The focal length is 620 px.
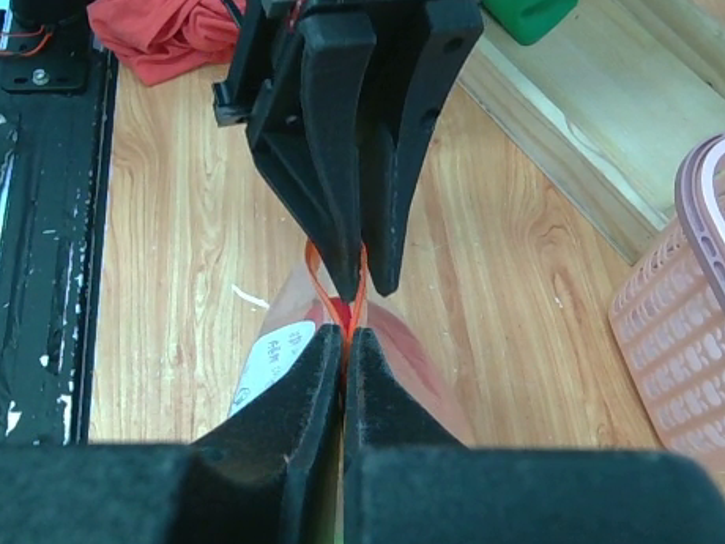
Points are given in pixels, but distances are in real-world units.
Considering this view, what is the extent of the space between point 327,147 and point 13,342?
0.337 m

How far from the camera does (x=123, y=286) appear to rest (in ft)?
1.519

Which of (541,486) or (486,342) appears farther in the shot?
(486,342)

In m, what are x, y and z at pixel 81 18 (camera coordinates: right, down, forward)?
(-0.260, -0.234, 0.563)

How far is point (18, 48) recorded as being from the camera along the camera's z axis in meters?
0.547

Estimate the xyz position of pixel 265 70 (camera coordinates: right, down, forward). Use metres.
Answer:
(-0.036, -0.076, 0.229)

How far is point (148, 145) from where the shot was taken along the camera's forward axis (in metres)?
0.522

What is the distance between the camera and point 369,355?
0.408 ft

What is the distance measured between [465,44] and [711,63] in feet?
1.707

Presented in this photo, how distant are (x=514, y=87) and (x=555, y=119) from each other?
4.7cm

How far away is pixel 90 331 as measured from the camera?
0.446 meters

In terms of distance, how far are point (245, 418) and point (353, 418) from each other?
1.6 centimetres

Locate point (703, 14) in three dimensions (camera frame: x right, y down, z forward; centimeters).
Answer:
(33.5, -25.2, 58.7)

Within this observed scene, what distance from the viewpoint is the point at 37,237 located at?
474 mm

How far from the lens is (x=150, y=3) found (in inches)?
20.16

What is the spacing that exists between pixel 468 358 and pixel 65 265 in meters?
0.313

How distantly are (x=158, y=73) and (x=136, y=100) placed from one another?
31 millimetres

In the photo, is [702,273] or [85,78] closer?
[702,273]

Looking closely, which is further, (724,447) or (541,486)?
(724,447)

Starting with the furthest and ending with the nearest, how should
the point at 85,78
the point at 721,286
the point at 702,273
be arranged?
the point at 85,78
the point at 702,273
the point at 721,286

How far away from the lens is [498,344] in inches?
18.45

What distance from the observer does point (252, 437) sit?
0.083 m

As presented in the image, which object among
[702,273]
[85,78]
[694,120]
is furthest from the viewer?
[694,120]
